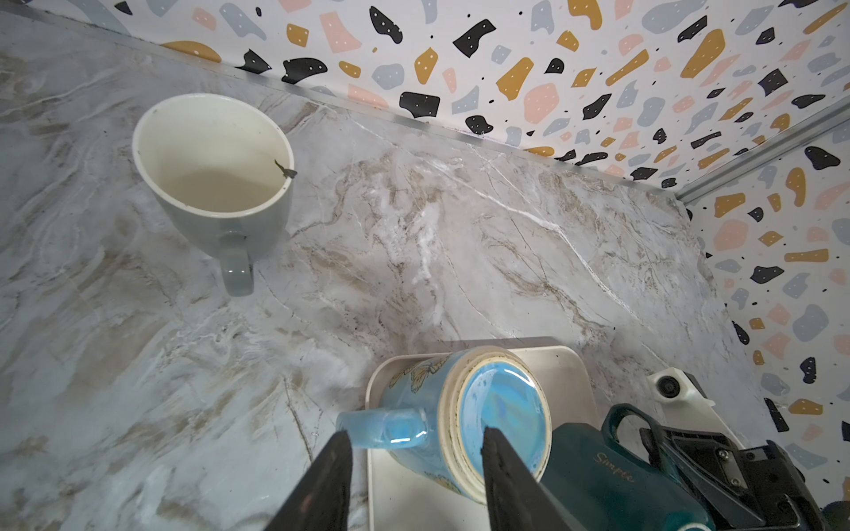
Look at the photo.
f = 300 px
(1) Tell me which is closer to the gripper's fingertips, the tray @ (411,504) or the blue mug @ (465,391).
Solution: blue mug
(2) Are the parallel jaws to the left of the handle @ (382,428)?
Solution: no
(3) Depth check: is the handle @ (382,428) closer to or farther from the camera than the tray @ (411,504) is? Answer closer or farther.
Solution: closer
